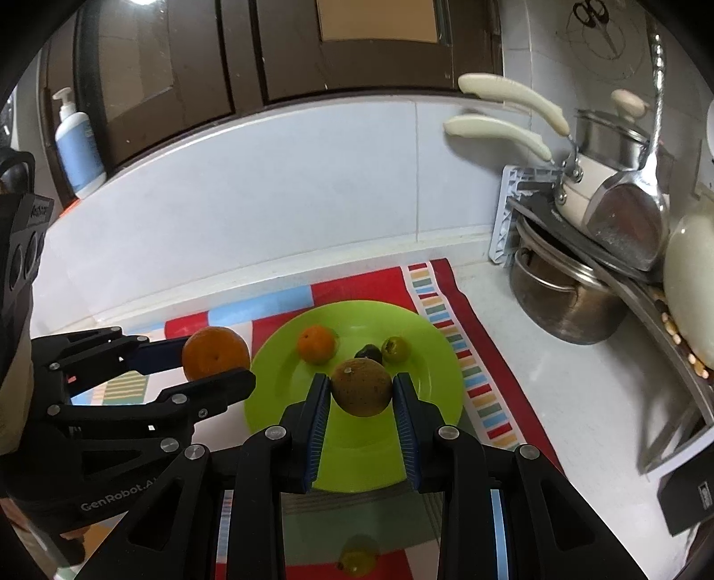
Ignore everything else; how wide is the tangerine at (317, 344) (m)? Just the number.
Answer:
0.042
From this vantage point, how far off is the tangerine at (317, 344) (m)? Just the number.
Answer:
0.278
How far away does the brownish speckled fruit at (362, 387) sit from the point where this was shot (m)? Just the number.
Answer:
0.112
